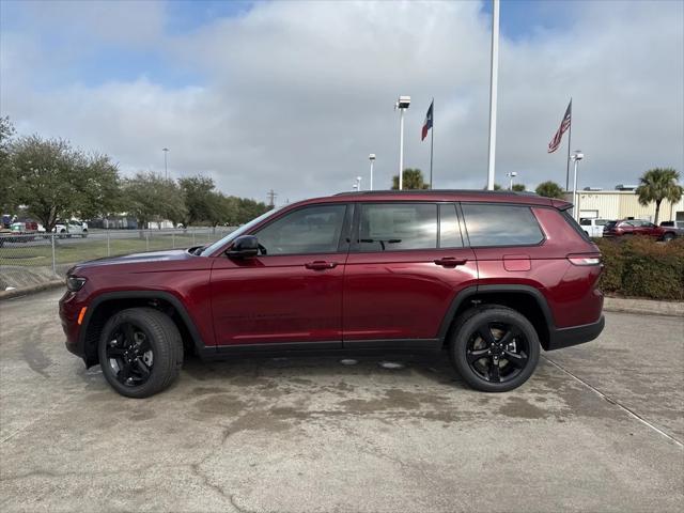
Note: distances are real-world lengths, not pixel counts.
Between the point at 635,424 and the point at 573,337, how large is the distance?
0.82m

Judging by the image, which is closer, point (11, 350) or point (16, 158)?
point (11, 350)

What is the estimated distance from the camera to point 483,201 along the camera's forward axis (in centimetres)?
420

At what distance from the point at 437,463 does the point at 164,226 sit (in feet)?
167

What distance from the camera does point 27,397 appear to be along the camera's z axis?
4137 millimetres

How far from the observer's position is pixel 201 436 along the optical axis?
133 inches

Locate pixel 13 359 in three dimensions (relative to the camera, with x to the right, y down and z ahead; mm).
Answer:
(-3685, 1157, 5219)

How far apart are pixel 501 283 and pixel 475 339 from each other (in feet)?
1.85

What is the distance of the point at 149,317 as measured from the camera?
3904 millimetres

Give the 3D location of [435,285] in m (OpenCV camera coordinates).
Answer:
(0.79, 0.25, 3.94)

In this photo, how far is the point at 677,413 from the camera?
379cm

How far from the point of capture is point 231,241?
4.05 m

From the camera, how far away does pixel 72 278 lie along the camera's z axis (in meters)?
4.06

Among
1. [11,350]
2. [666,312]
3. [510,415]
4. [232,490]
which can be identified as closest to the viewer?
[232,490]

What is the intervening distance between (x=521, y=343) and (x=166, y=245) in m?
20.4

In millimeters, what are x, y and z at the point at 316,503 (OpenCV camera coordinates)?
(-139, 1374, 2584)

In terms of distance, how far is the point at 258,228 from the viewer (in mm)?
4059

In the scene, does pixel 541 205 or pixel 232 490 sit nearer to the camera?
pixel 232 490

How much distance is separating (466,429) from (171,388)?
2616 mm

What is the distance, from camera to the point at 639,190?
42.0 meters

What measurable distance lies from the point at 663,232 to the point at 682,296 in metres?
25.9

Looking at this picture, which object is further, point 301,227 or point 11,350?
point 11,350

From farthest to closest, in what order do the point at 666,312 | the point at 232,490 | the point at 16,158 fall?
the point at 16,158 > the point at 666,312 > the point at 232,490
